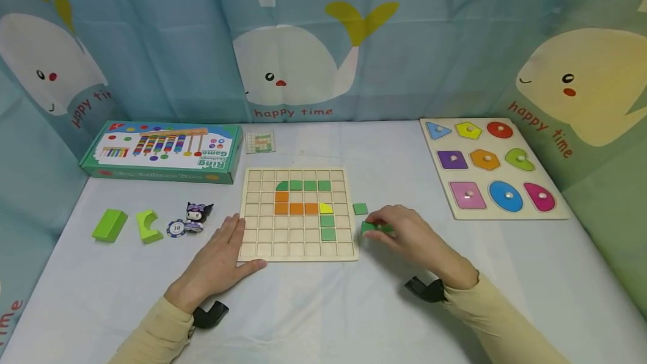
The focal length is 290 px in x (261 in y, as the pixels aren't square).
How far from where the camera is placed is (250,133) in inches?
27.01

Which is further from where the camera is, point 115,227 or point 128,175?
point 128,175

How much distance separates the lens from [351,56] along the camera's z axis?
0.548 meters

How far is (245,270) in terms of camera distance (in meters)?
0.486

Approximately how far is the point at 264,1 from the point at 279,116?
0.995 feet

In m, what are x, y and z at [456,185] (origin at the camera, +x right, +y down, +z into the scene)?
(0.277, 0.007, 0.642)

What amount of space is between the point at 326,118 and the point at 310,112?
0.047 m

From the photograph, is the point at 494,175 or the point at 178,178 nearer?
the point at 178,178

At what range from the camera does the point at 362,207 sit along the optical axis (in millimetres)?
599

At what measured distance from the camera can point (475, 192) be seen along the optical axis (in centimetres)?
63.6

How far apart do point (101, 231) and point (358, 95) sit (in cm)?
59.8

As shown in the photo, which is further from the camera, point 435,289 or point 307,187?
point 307,187

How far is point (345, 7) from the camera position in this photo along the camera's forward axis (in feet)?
1.499

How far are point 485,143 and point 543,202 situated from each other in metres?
0.180

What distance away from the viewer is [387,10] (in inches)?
18.59

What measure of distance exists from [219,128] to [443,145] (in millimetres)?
521

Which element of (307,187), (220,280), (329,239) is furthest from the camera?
(307,187)

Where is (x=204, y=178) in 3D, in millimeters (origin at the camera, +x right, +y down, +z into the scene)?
(-246, -8, 580)

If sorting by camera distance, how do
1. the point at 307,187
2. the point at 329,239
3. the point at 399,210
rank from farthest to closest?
1. the point at 307,187
2. the point at 329,239
3. the point at 399,210

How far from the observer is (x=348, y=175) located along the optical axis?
25.04 inches

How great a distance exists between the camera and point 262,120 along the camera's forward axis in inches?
27.41

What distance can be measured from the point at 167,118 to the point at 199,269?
441 millimetres

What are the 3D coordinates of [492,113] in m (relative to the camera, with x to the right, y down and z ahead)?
(0.428, -0.196, 0.781)
